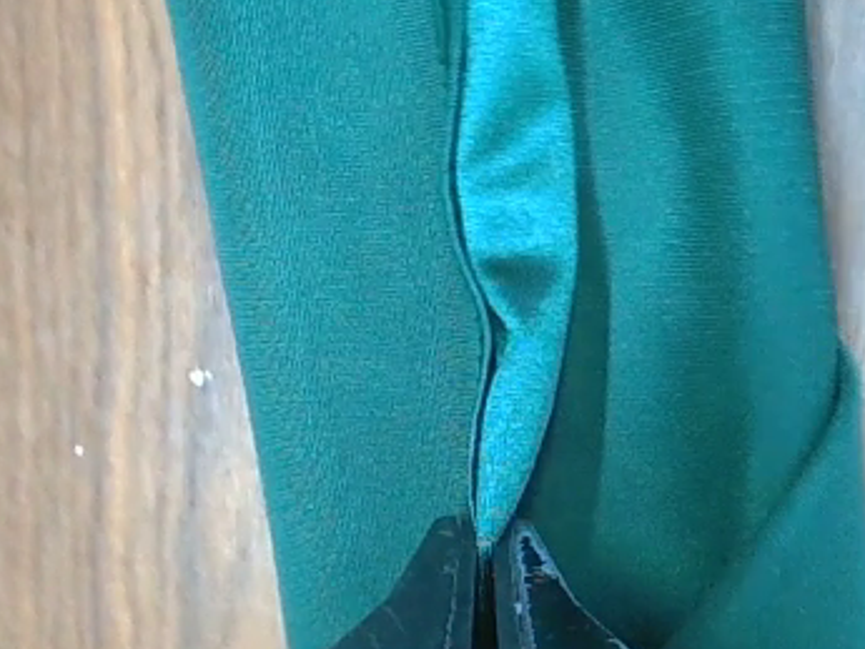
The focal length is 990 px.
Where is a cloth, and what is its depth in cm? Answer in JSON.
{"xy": [490, 43], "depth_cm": 14.4}
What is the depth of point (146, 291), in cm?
17.7
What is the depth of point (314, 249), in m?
0.16
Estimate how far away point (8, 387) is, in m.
0.19
